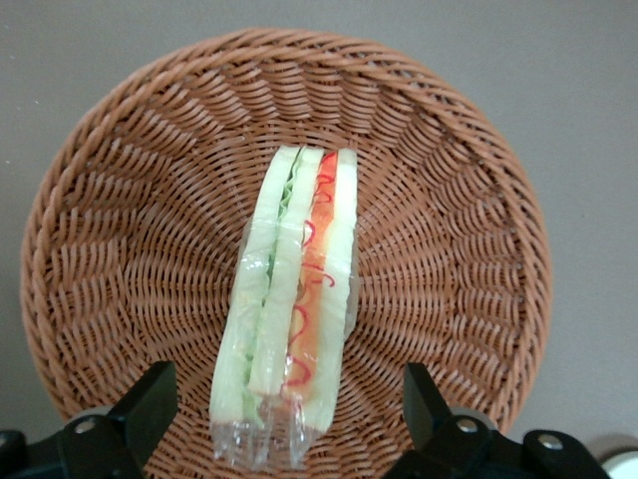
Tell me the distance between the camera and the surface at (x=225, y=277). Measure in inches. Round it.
10 in.
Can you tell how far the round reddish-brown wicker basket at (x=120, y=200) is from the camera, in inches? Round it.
9 in.
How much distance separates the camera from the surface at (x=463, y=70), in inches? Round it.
10 in.
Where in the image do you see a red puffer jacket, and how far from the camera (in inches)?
Red puffer jacket not visible.
